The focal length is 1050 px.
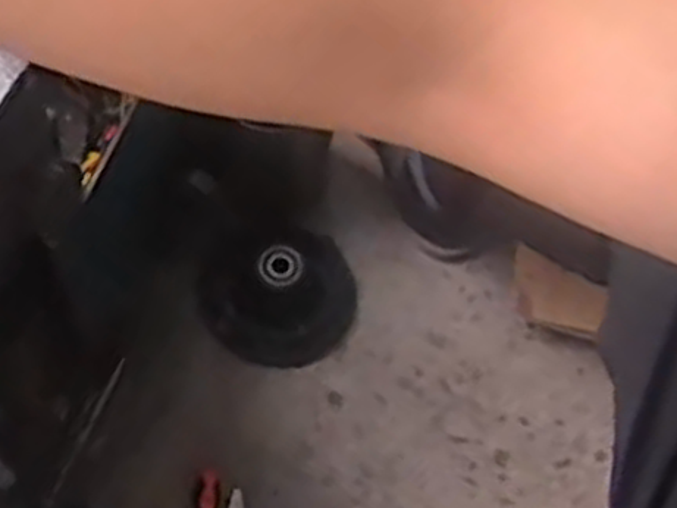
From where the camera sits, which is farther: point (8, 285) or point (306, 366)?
point (306, 366)

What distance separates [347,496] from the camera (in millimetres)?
948

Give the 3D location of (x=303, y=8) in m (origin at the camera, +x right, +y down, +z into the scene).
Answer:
(-0.009, -0.062, 0.269)

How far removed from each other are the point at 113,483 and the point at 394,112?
26.82 inches

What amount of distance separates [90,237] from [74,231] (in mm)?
15

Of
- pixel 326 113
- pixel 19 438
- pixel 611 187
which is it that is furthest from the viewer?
pixel 19 438

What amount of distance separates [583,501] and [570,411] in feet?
0.279

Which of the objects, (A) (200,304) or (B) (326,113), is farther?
(A) (200,304)

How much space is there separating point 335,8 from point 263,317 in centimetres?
73.9

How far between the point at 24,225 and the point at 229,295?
0.656 ft

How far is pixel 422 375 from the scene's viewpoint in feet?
3.295

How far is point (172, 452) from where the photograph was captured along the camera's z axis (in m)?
0.929

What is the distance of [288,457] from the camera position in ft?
3.144

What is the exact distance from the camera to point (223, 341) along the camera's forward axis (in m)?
0.981

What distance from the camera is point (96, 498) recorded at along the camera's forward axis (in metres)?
0.892

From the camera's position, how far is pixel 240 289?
98.9 centimetres

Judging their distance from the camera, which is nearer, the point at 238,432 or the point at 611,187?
the point at 611,187

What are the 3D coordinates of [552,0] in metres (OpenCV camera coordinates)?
(0.050, -0.059, 0.253)

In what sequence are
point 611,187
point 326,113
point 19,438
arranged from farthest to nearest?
point 19,438 > point 326,113 > point 611,187

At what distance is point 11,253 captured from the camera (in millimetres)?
899

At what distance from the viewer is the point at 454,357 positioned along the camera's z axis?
101.5 centimetres

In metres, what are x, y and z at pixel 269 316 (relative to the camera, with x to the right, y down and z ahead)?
(-0.066, 0.059, 0.995)

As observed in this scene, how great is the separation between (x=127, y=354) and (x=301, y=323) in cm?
16.9
